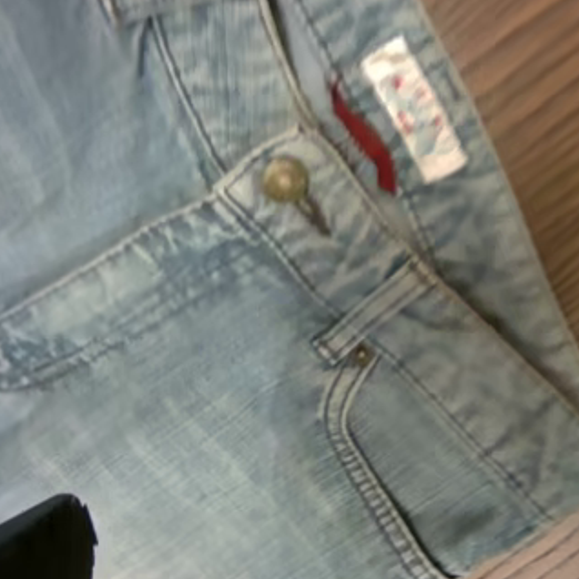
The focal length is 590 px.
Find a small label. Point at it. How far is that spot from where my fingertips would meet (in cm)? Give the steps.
Where the fingertips would meet: at (366, 529), depth ~ 9.5 cm
Small label: at (392, 68), depth ~ 22.1 cm
Ahead = object depth - fingertip depth = 22.1 - 9.5 = 12.6 cm
Right of the fingertips ~ 0.9 cm
Down from the fingertips ~ -12.6 cm
Total distance = sqrt(ahead**2 + right**2 + down**2) = sqrt(12.6**2 + 0.9**2 + (-12.6)**2) = 17.8 cm
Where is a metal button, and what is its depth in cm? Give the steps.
Position in the image: (286, 172)
Opposite edges: (285, 157), (285, 203)
Size in the image = 203 - 157 = 46 px
True size ~ 1.8 cm
Distance from the camera = focal length * true size / size in the image = 590 * 1.8 / 46 = 23.1 cm
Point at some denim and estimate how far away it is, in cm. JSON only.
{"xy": [91, 326], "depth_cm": 25.4}
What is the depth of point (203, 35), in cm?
22.3
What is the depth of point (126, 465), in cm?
26.8
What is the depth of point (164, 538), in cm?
27.5
